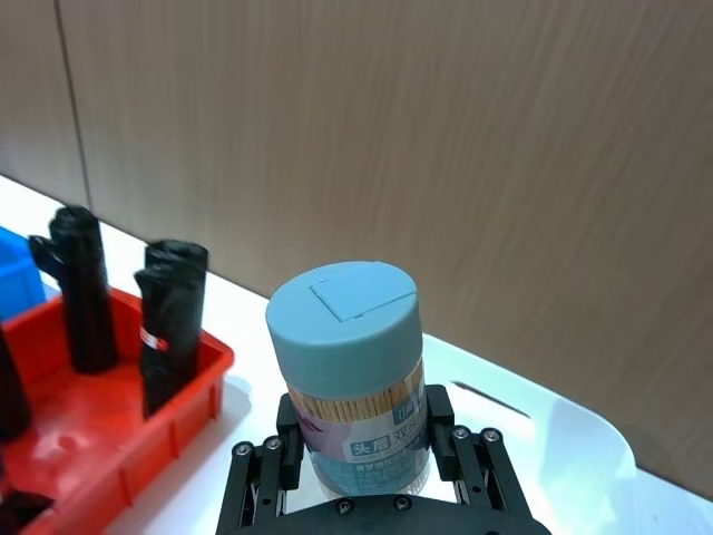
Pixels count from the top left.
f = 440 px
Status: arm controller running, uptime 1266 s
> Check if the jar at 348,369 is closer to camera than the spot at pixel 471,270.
yes
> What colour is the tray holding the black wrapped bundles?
The tray is red.
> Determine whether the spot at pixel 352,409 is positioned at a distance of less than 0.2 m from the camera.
yes
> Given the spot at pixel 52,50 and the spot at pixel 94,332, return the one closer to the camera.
the spot at pixel 94,332
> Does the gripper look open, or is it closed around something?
Closed around a container
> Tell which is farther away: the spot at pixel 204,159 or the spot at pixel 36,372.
the spot at pixel 204,159
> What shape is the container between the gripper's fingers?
Roughly cylindrical
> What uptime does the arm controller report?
1266 s
